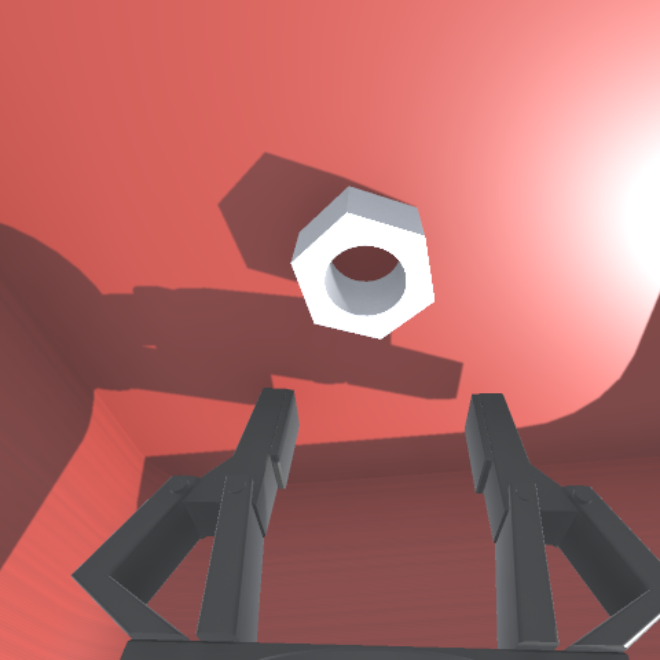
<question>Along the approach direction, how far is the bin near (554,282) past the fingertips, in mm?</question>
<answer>11 mm</answer>
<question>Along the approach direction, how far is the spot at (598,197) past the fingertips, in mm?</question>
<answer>11 mm</answer>
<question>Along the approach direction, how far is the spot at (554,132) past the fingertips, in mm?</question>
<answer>10 mm</answer>
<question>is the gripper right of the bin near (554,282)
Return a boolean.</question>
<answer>False</answer>
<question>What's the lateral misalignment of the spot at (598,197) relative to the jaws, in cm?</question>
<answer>5.6 cm right</answer>
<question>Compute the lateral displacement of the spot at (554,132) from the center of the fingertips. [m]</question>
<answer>0.041 m right</answer>
